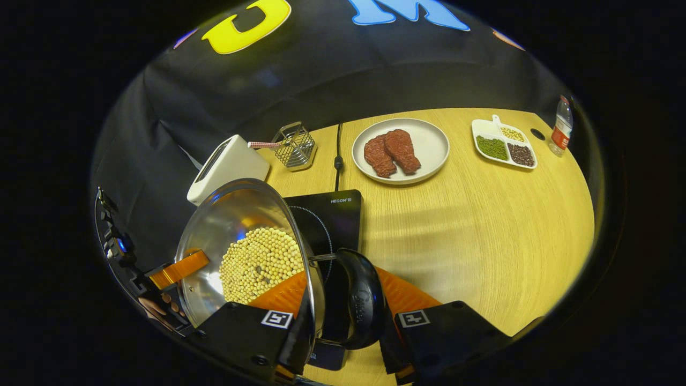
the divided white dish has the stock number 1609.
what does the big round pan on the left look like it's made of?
it looks like it's made of shiny metal, probably stainless steel.
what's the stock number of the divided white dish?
1609
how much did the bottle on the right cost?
i can't tell what the bottle cost from a photo.
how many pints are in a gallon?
8 pints
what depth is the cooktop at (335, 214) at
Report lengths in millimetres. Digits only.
248
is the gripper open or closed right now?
looks closed around the handle
